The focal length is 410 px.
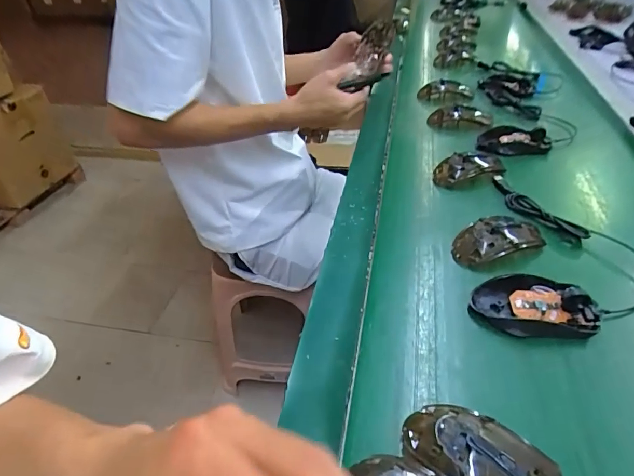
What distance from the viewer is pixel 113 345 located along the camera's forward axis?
1411 mm

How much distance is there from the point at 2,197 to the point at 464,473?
217.0 cm

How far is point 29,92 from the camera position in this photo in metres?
1.904

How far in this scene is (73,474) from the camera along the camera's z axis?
0.713ft

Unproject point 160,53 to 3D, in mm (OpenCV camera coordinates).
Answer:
(-205, -241, 540)

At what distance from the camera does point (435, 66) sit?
987mm

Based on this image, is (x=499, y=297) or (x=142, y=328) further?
(x=142, y=328)

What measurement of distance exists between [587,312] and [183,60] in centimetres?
54.6

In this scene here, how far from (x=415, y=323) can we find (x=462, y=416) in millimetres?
109

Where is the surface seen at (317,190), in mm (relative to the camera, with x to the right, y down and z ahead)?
(2, -109, 951)

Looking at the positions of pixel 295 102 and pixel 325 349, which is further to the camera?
pixel 295 102

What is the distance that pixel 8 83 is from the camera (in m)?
1.842

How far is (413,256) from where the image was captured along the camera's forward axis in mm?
498

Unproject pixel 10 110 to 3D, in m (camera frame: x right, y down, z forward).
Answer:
(-1.300, -0.540, 1.751)

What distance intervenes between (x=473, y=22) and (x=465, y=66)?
1.464 ft

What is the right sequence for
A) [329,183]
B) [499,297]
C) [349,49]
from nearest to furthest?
[499,297] < [349,49] < [329,183]

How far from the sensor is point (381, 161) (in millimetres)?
642

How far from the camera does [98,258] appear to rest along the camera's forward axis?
1719 mm

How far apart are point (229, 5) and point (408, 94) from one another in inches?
16.20

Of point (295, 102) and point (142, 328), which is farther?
point (142, 328)

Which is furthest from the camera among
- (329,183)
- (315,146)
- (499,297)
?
(315,146)

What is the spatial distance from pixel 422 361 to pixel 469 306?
0.281ft

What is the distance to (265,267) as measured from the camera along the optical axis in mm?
855
